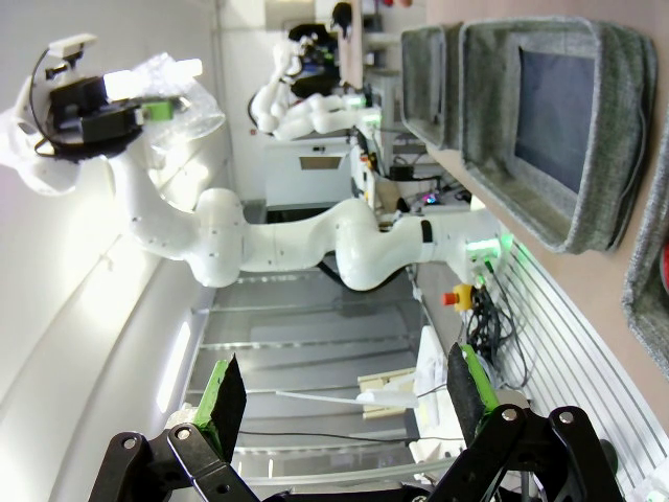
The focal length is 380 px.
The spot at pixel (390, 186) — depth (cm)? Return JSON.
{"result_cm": 258}
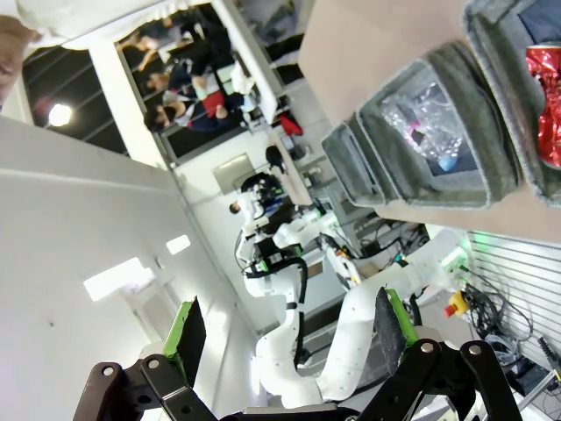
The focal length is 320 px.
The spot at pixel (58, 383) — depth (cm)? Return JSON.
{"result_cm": 124}
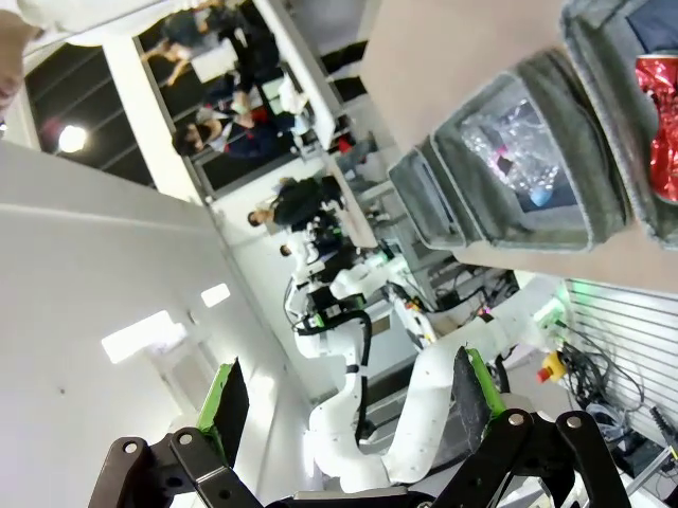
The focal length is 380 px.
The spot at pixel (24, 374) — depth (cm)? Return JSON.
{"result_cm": 127}
